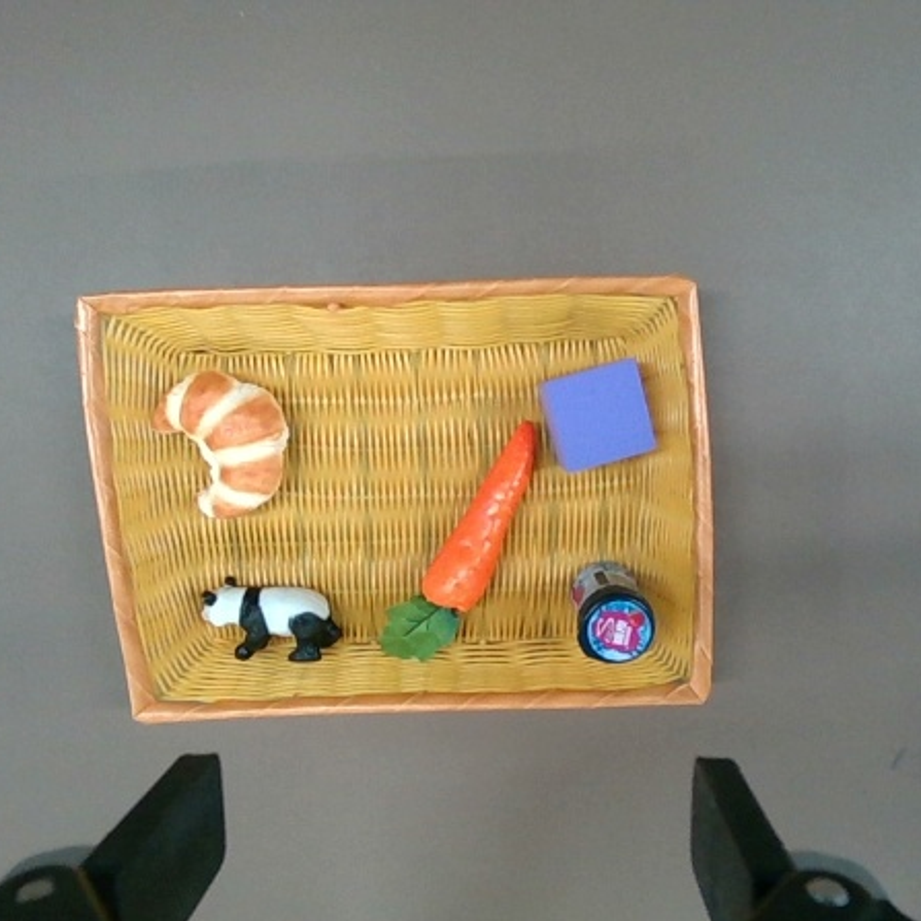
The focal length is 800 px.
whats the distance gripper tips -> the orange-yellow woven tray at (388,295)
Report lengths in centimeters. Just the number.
39.3
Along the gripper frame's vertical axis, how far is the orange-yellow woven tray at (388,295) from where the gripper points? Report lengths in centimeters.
up: 16.2
